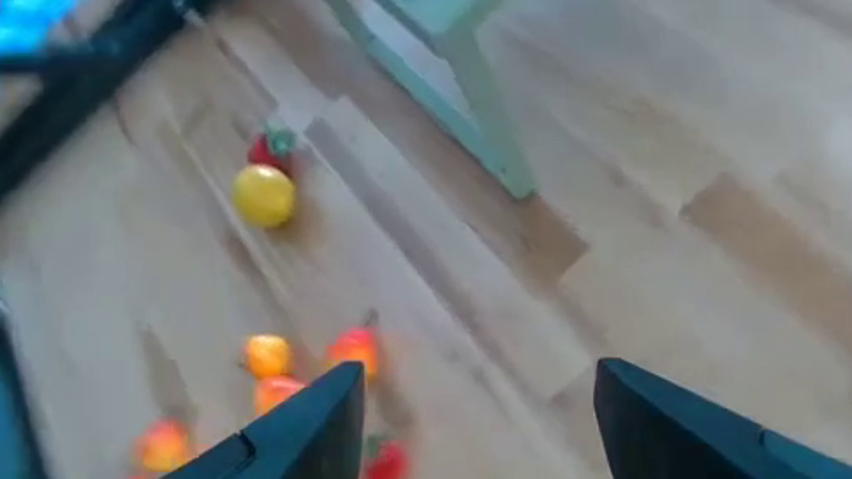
Pulling the yellow lemon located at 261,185 to centre it in the picture: is the trailing edge its left or right side?
Left.
Which is nearer to bumping into the bottom border of the picture: the yellow lemon or the small red toy strawberry located at 386,465?
The small red toy strawberry.
If the image were rotated by two quarter turns, would the yellow lemon sit on the right or left?
Right.
